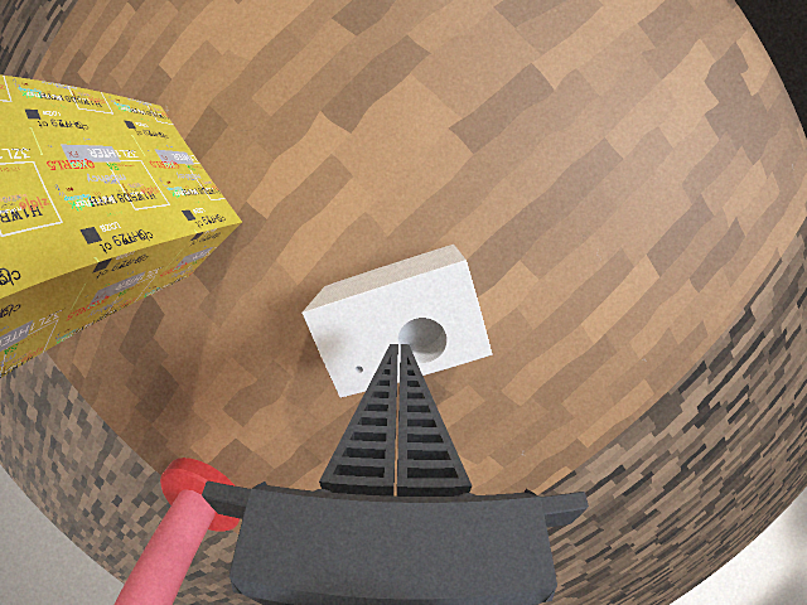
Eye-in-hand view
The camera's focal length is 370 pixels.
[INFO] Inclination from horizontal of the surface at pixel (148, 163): 90°
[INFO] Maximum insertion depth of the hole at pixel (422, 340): 0.02 m
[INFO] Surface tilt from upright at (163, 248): 0°
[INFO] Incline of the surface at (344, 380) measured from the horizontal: 0°
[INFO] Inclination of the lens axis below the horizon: 73°
